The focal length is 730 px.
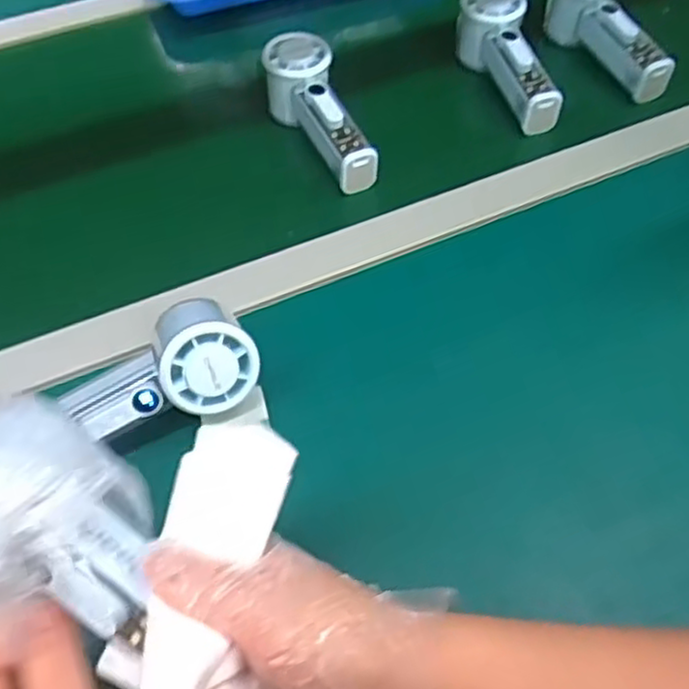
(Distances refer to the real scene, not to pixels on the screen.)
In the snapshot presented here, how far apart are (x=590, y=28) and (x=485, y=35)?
0.343ft

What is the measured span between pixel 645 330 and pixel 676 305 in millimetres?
85

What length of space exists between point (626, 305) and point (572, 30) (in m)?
0.388

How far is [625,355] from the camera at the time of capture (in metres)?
1.007

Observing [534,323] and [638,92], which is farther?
[534,323]

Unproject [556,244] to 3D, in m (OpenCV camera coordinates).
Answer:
(0.286, -0.136, 0.990)

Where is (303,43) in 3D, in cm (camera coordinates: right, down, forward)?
(-4.6, -34.1, 82.5)

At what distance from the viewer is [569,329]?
1071mm

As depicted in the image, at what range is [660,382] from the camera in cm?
96.3

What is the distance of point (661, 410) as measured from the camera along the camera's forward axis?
3.236 feet

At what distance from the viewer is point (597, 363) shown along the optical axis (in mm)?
1056

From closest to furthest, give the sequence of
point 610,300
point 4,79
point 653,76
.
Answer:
point 653,76, point 4,79, point 610,300

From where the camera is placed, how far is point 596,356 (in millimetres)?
1056

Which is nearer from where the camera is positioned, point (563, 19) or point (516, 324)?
point (563, 19)

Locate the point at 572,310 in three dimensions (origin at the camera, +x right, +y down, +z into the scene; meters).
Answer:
(0.323, -0.048, 1.036)

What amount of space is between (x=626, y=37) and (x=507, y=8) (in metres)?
0.107

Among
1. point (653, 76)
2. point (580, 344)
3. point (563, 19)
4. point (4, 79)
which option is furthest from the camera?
point (580, 344)

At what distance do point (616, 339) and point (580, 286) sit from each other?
0.091 meters

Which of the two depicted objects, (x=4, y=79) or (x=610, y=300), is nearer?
(x=4, y=79)

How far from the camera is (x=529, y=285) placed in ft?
3.517

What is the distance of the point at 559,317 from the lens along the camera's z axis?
1.067m

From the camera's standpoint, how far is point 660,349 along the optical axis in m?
0.944
